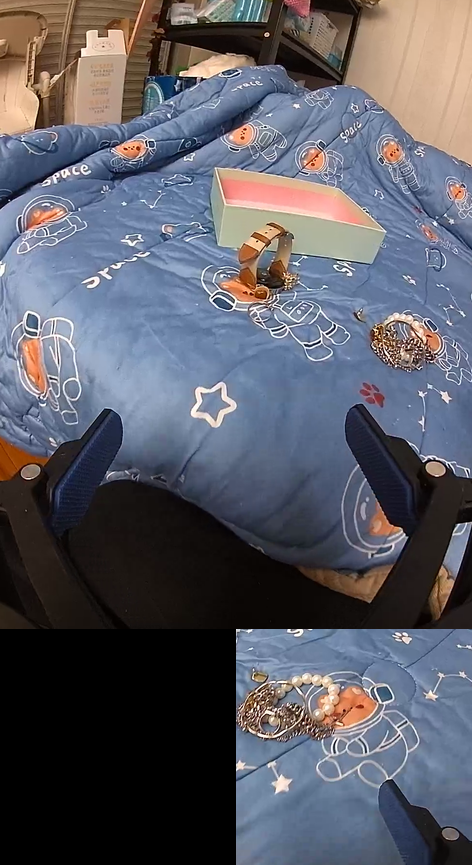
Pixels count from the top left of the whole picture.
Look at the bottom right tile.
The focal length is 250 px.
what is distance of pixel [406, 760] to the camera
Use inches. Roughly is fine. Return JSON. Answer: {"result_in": 7}
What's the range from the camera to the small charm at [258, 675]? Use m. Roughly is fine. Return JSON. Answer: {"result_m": 0.21}
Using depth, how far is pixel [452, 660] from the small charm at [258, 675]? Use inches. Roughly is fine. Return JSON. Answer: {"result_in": 8}
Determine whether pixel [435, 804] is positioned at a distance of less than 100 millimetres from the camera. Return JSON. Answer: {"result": false}
